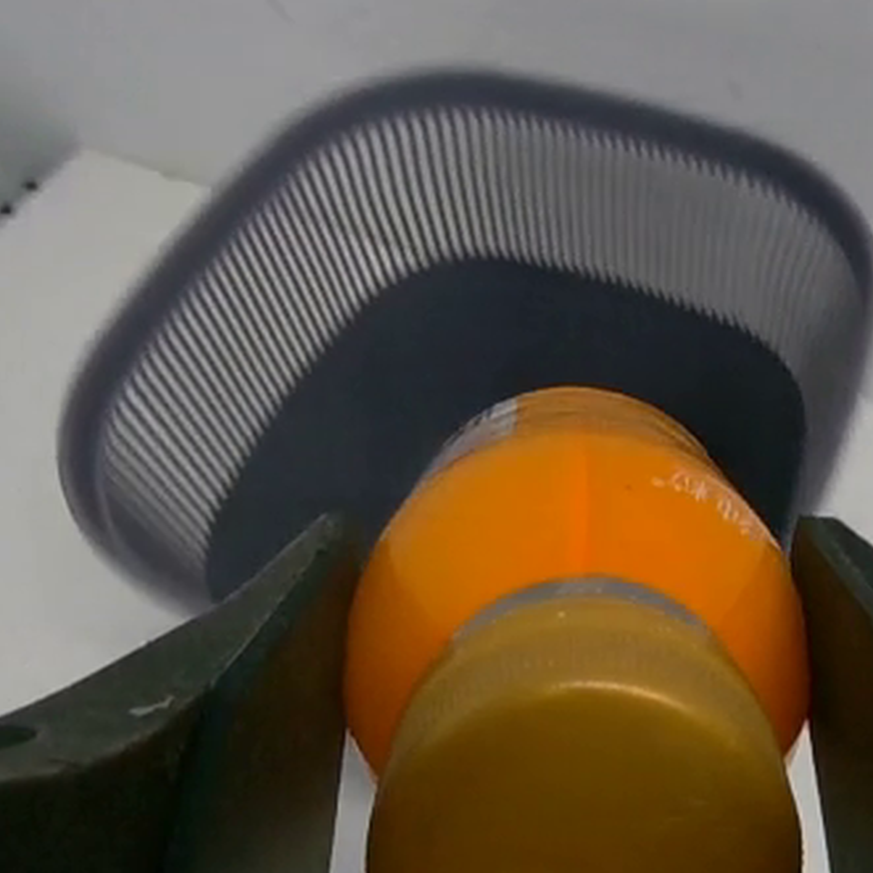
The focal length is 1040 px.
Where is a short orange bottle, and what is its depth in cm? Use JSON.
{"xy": [576, 673], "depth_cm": 9.3}
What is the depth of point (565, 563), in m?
0.118
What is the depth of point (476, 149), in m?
0.447
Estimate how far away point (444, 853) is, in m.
0.093
